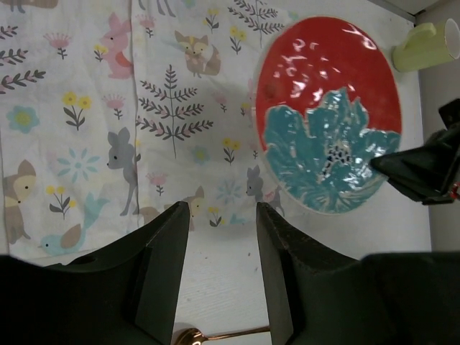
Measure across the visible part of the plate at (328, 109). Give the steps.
Actual span ≈ 20.3 cm
Edge pixels: (308, 18), (347, 211)
Apparent span = √((347 - 308)² + (211 - 18)²) = 197 px
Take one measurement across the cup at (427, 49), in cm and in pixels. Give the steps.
Actual span ≈ 9.3 cm
Edge pixels: (421, 24), (431, 66)
Apparent span = √((431 - 421)² + (66 - 24)²) = 43 px
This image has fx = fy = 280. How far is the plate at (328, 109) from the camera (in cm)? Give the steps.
Distance from the camera = focal length × actual span / apparent span = 280 × 20.3 / 197 = 28.9 cm
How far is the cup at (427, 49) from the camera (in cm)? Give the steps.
Distance from the camera = focal length × actual span / apparent span = 280 × 9.3 / 43 = 60.6 cm
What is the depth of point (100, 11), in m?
0.318
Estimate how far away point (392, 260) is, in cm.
3.3
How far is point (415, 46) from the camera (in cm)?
60.2
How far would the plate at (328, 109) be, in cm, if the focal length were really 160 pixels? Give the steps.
Distance from the camera = focal length × actual span / apparent span = 160 × 20.3 / 197 = 16.5 cm
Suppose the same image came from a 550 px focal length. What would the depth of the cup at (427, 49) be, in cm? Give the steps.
Distance from the camera = focal length × actual span / apparent span = 550 × 9.3 / 43 = 119.0 cm
